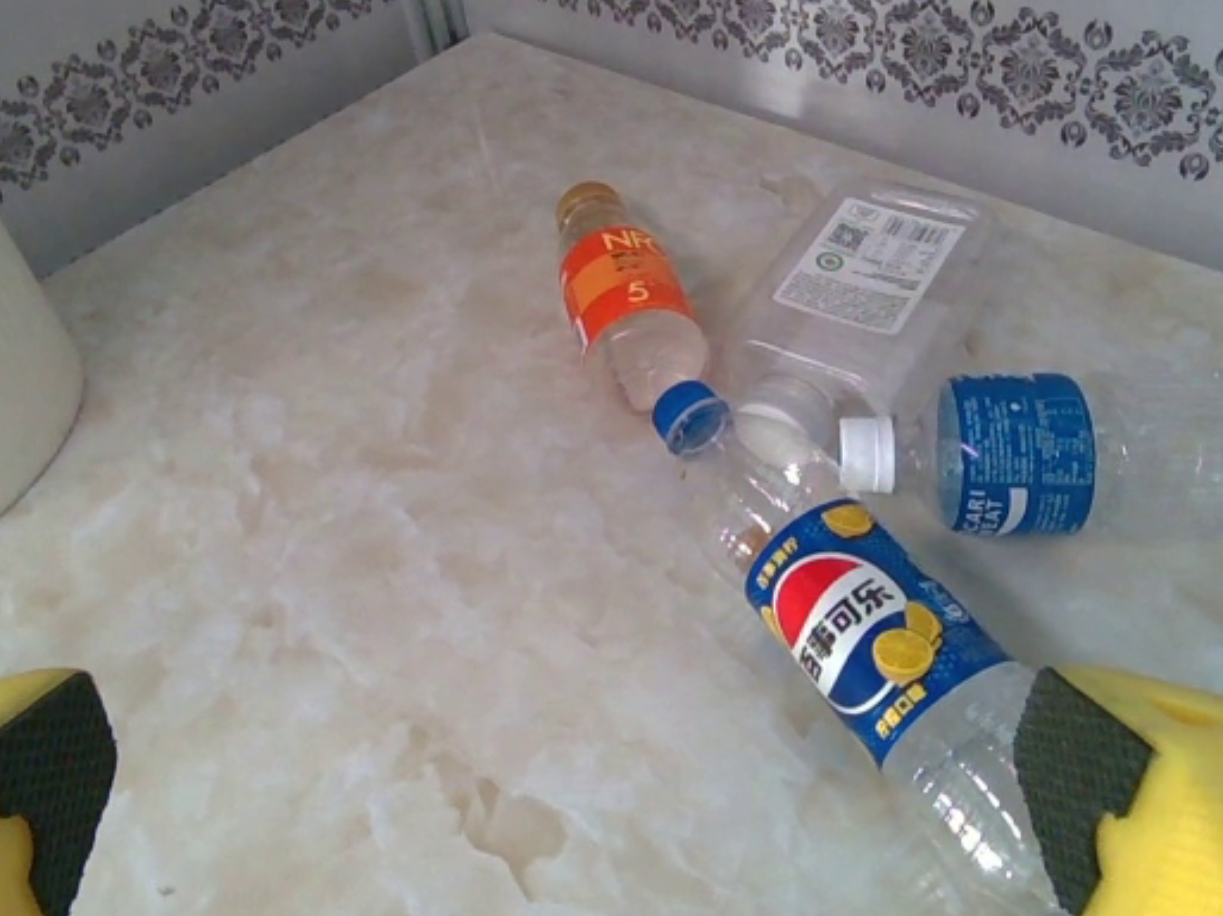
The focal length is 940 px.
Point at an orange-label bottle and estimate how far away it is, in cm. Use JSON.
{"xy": [619, 293], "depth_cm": 43.3}
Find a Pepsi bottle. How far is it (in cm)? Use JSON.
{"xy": [860, 626], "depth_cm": 30.3}
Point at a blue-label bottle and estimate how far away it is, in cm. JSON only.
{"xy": [1083, 455], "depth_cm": 33.5}
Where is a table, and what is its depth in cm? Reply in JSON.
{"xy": [324, 567], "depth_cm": 42.6}
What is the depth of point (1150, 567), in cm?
36.1
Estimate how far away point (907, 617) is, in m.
0.298
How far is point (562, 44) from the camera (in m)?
0.761
